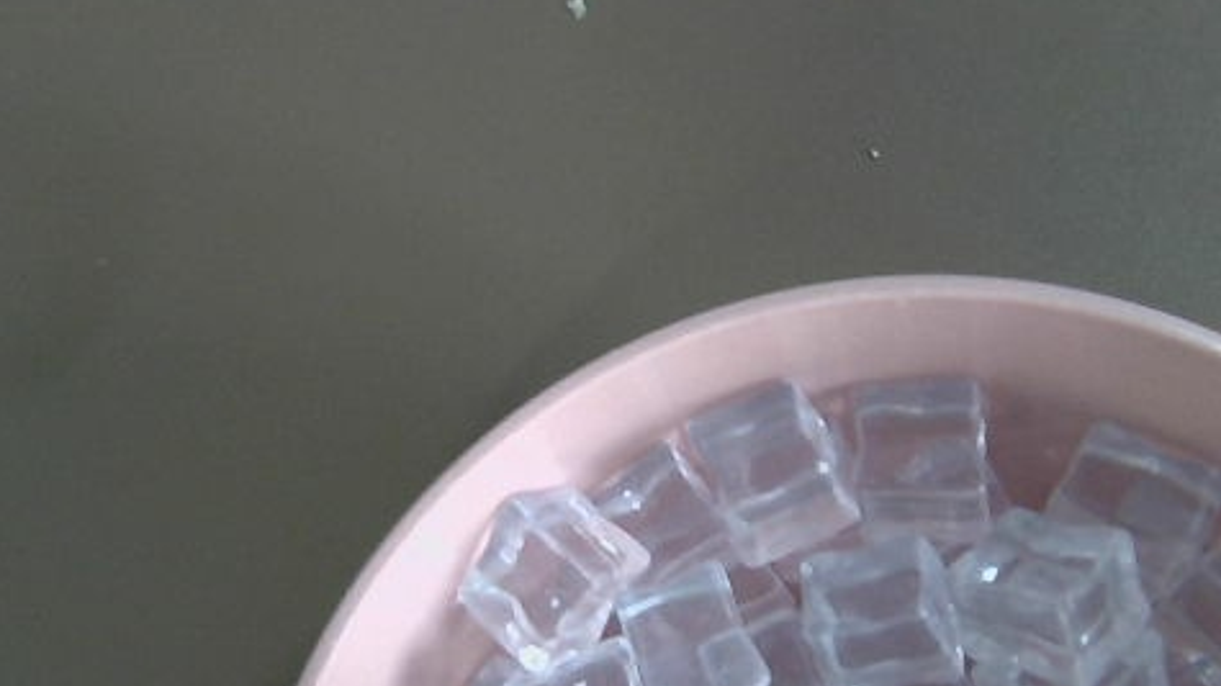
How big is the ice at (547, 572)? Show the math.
Real size ≈ 2.7 cm
Edge pixels: (493, 635), (598, 515)
Size in pixels = √((598 - 493)² + (635 - 515)²) = 159 px
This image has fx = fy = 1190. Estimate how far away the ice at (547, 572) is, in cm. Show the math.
Depth = focal length × real size / size in pixels = 1190 × 2.7 / 159 = 20.2 cm
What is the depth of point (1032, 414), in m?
0.21
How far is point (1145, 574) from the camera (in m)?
0.20
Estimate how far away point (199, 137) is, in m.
0.30
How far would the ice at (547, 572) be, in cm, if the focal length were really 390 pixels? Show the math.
Depth = focal length × real size / size in pixels = 390 × 2.7 / 159 = 6.6 cm
